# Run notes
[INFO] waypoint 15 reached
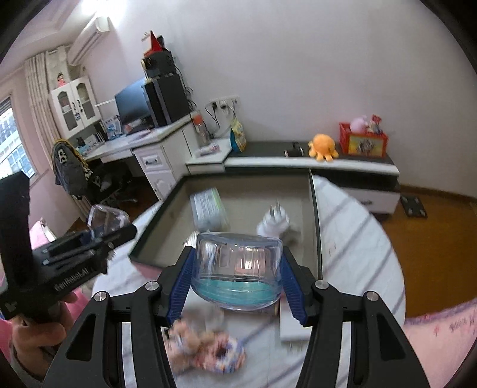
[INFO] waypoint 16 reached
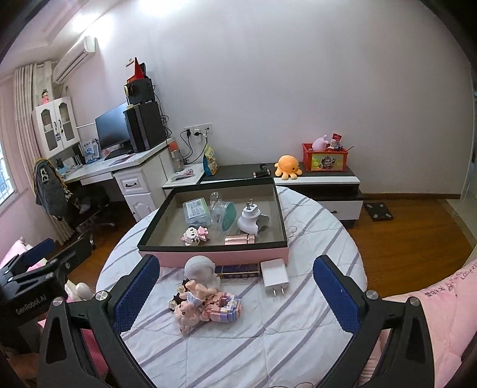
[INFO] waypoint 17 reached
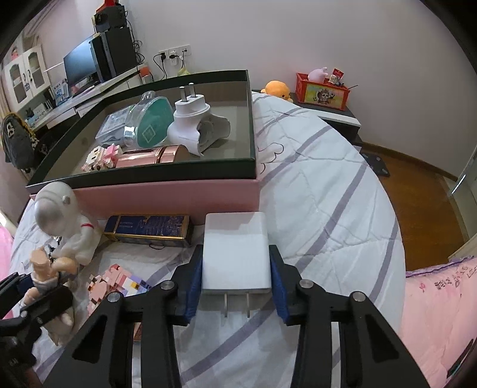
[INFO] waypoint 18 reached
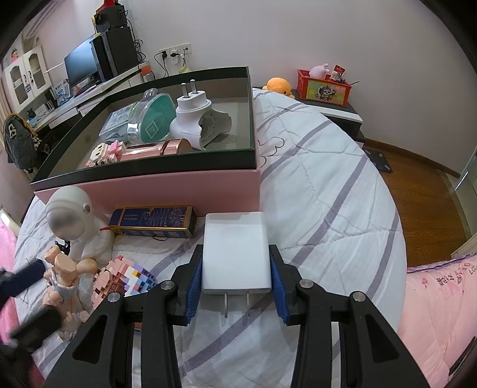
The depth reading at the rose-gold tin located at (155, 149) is 12 cm.
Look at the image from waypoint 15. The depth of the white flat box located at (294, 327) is 17 cm.
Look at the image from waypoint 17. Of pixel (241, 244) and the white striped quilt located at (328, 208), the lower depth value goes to pixel (241, 244).
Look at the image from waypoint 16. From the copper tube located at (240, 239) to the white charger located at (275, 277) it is 9 cm.
